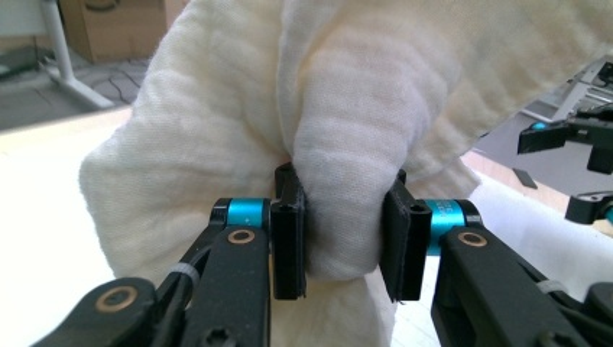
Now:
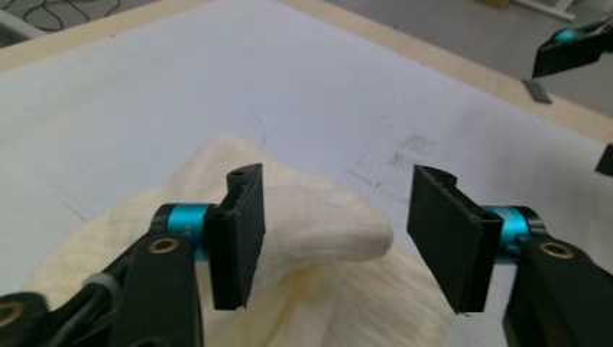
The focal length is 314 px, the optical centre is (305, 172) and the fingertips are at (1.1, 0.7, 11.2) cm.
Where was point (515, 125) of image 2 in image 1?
[504, 198]
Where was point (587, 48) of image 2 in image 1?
[555, 136]
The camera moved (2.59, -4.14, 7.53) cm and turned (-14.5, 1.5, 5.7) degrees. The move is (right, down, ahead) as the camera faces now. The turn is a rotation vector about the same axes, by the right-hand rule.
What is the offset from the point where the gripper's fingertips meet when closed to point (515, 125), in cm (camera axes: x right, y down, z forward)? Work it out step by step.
Match in image 1: (504, 198)
Lens distortion: small
Without the rotation = (504, 198) rotated by (14.5, -1.5, -5.7) degrees = (494, 99)
Parallax in y = 99 - 125 = -26 px
Pixels from centre = 99 - 172 = -73 px
Depth = (focal length * move down - pixels from centre * move ahead) / parallax = (314 * (-4.14) - (-73) * 7.53) / (-26) = (-1299.96 - (-549.69)) / (-26) = -750.27 / (-26) = 28.9 cm
Right of the camera ≈ 19.6 cm
Down from the camera ≈ -4.4 cm
From the fingertips = (right, down, depth) - fingertips = (19.6, -4.4, 28.9) - (1.1, 0.7, 11.2) = (18.5, -5.1, 17.7) cm
Between the fingers? no
